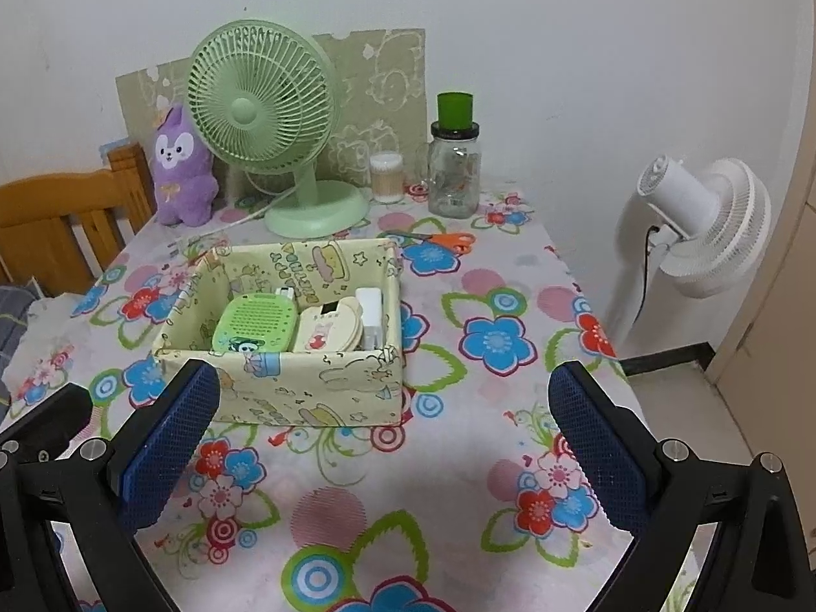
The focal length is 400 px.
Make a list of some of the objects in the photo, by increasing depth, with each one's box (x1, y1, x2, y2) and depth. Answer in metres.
1. patterned storage box: [153, 239, 403, 427], 0.281 m
2. green desk fan: [187, 20, 369, 239], 0.429 m
3. green plastic cup: [437, 91, 473, 131], 0.524 m
4. orange scissors: [388, 231, 476, 256], 0.544 m
5. clear glass jar: [427, 122, 481, 219], 0.559 m
6. purple plush toy: [153, 104, 219, 226], 0.618 m

